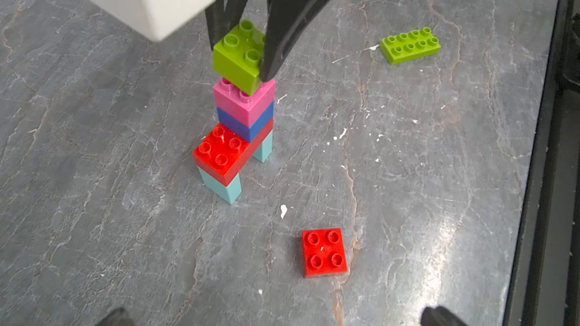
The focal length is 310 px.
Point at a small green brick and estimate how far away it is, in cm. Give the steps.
Pixel: (412, 45)
Edges: (384, 52), (437, 38)
Span in pixels = √((437 - 384)² + (52 - 38)²) = 55 px
True span ≈ 6.6 cm
Distance = focal length · true span / span in pixels = 310 · 6.6 / 55 = 37.2 cm
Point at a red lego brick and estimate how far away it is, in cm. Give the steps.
Pixel: (321, 241)
Edges: (303, 254), (344, 249)
Span in pixels = √((344 - 303)² + (254 - 249)²) = 41 px
True span ≈ 3.2 cm
Distance = focal length · true span / span in pixels = 310 · 3.2 / 41 = 24.2 cm
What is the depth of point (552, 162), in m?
0.302
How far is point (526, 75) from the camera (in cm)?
35.7
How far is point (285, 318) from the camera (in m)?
0.235
